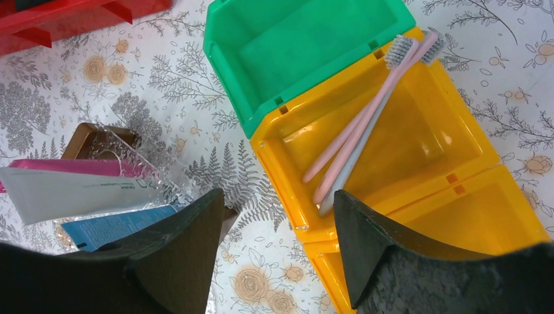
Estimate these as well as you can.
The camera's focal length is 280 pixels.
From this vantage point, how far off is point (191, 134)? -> 35.7 cm
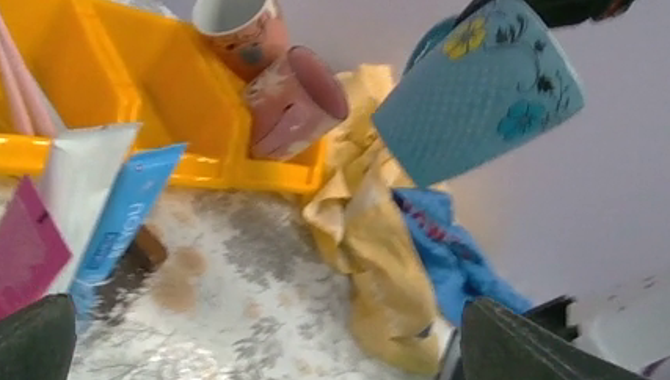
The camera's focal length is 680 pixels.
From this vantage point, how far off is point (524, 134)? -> 38.8 cm
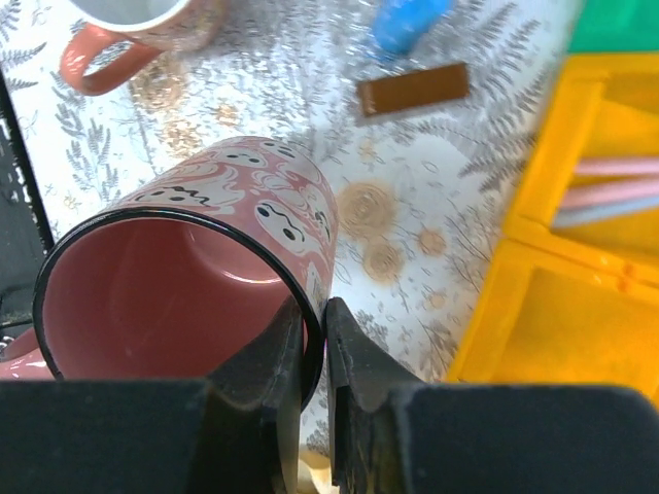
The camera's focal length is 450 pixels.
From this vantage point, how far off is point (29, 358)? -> 33.8 cm
